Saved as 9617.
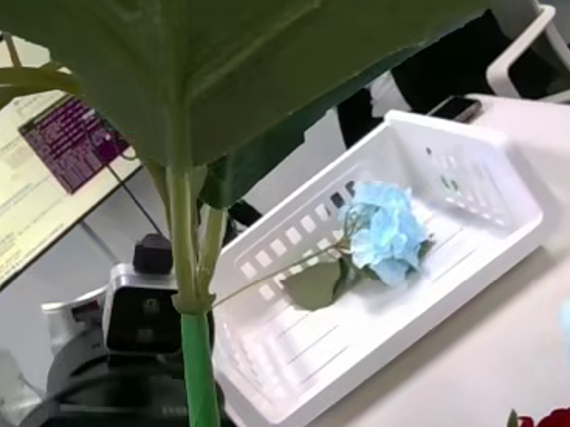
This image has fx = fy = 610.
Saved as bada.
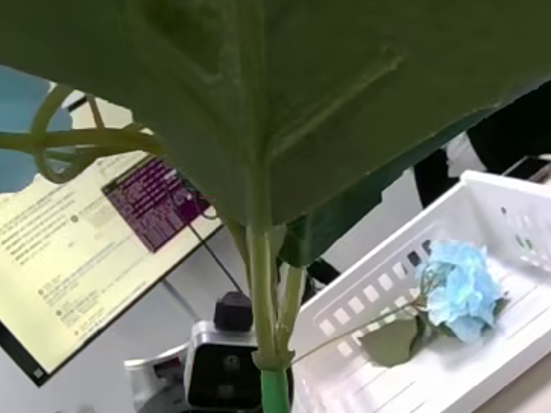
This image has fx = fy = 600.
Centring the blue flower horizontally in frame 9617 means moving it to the left.
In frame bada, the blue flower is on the right.
